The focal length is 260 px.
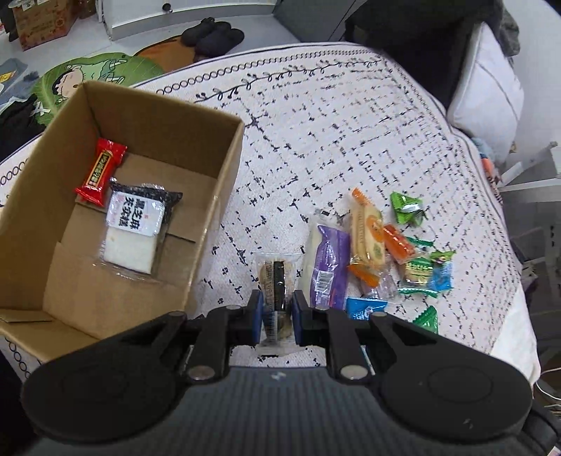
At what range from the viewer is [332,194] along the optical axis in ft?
0.965

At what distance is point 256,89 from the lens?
298 mm

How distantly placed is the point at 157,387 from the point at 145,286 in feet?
0.577

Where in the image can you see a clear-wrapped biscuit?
(277,277)

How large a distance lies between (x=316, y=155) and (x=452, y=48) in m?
0.415

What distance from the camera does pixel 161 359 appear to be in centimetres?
6.4

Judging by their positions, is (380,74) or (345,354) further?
(380,74)

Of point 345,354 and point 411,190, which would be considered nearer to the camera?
point 345,354

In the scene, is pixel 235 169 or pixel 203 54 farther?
pixel 203 54

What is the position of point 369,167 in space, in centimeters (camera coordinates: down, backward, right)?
(-8.7, -32.0, 12.1)

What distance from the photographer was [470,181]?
40.6 cm

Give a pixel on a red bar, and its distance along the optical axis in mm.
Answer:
(100, 169), 196 mm

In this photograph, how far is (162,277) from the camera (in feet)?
0.691

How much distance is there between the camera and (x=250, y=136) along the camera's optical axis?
28.3cm

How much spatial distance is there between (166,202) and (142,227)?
0.029 metres

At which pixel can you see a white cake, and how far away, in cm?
(135,231), 19.0 cm

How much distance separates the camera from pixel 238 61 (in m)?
0.299

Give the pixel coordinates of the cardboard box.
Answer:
(217, 168)

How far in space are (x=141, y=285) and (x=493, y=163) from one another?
681 millimetres

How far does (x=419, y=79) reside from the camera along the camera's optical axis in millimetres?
428

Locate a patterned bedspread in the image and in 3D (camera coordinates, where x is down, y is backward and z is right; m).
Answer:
[351,115], at (-0.169, -0.336, 0.105)

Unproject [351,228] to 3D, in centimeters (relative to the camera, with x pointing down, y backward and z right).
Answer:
(-0.5, -26.4, 7.7)
